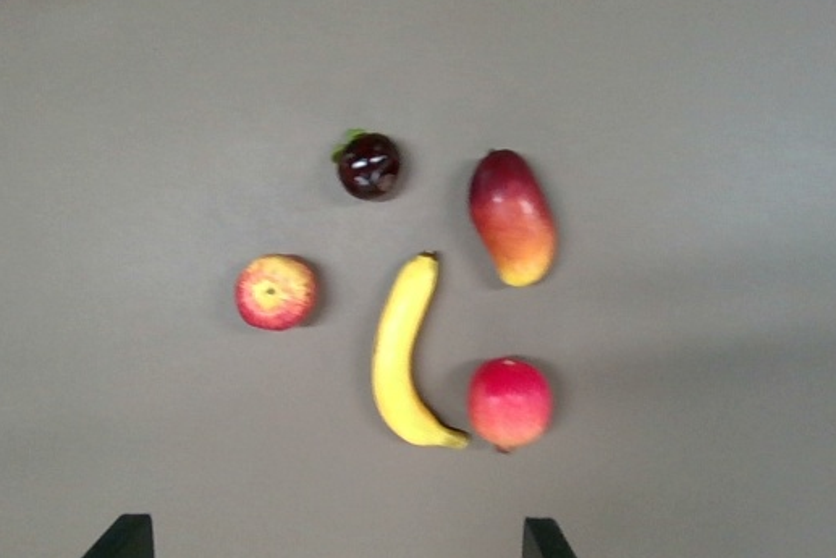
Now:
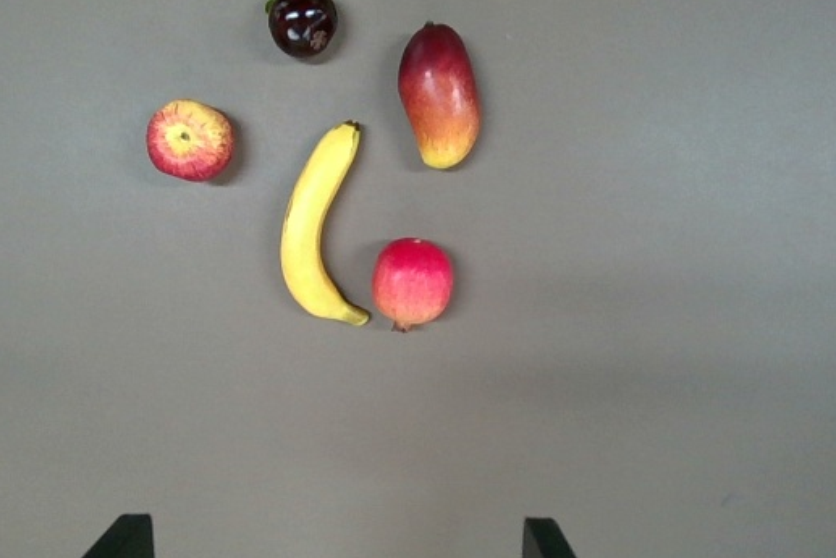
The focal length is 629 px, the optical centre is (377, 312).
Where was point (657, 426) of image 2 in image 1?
[796, 523]
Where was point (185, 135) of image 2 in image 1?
[271, 290]
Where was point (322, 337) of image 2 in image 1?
[423, 462]
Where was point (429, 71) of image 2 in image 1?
[498, 198]
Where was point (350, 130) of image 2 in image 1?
[427, 261]
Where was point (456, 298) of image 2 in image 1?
[557, 413]
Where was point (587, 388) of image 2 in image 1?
[710, 489]
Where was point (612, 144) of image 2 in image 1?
[696, 236]
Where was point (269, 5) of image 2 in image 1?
[336, 156]
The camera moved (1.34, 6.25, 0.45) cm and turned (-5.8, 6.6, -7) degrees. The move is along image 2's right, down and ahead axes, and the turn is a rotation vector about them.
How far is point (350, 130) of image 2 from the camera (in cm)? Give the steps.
Same point in image 1: (427, 261)
Lens distortion: small
Without the rotation = (427, 261) rotated by (5.8, -6.6, 7) degrees = (365, 199)
Disparity in y = 199 − 130 = 69 px
Pixels from centre = 199 − 312 = -113 px
Depth = (focal length × move down − pixels from centre × move ahead) ÷ disparity = (629 × 6.25 − (-113) × 0.45) ÷ 69 = (3931.25 − (-50.85)) ÷ 69 = 3982.1 ÷ 69 = 57.7 cm
